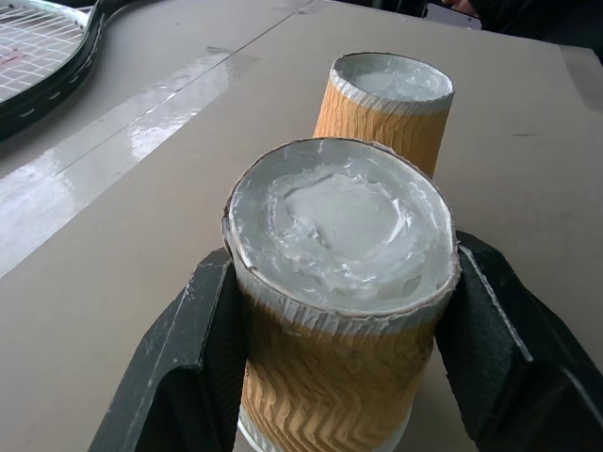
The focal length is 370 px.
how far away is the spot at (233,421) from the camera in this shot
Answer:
The spot at (233,421) sits about 2.8 inches away.
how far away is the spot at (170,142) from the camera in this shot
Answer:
The spot at (170,142) sits about 9.7 inches away.
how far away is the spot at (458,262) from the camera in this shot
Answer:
The spot at (458,262) sits about 3.0 inches away.
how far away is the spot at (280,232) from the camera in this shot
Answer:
The spot at (280,232) sits about 3.2 inches away.
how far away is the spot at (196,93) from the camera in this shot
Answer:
The spot at (196,93) sits about 11.8 inches away.
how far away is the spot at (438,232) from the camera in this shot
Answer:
The spot at (438,232) sits about 3.2 inches away.
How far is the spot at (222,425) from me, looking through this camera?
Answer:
I'd estimate 2.6 inches.
